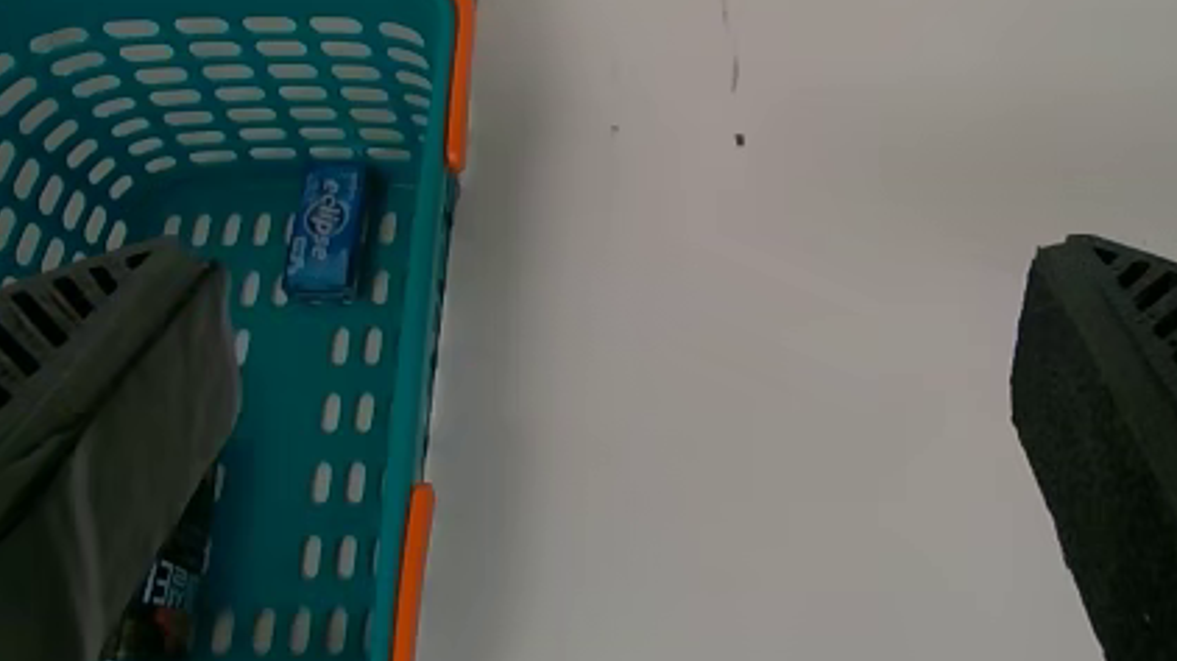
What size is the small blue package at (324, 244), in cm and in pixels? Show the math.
Real span ≈ 7.9 cm
Opposite edges: (318, 299), (335, 164)
Span in the image = √((335 − 318)² + (299 − 164)²) = 136 px
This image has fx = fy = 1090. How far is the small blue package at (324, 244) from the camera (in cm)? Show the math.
Depth = focal length × real span / span in the image = 1090 × 7.9 / 136 = 63.3 cm
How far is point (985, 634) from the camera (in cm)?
40.6
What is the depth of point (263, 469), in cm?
56.9
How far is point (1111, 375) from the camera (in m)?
0.093
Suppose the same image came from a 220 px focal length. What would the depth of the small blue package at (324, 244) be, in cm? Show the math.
Depth = focal length × real span / span in the image = 220 × 7.9 / 136 = 12.8 cm
